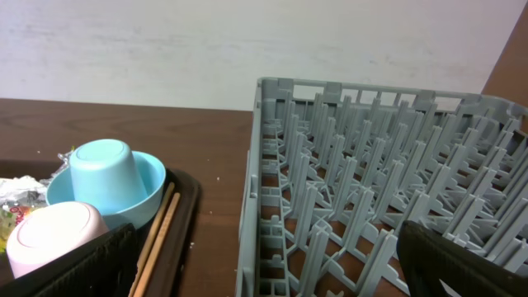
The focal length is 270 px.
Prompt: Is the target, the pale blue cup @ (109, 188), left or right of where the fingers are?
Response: left

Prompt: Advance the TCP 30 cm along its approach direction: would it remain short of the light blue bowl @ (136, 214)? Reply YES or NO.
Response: NO

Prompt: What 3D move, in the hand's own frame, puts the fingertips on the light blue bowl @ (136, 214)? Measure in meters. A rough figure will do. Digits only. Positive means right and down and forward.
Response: -0.13, 0.10, 0.15

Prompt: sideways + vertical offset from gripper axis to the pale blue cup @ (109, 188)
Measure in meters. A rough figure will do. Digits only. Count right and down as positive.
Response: -0.15, 0.07

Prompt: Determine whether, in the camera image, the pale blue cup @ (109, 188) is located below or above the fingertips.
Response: above

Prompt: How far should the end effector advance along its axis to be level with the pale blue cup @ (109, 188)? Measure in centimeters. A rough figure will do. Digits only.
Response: 15

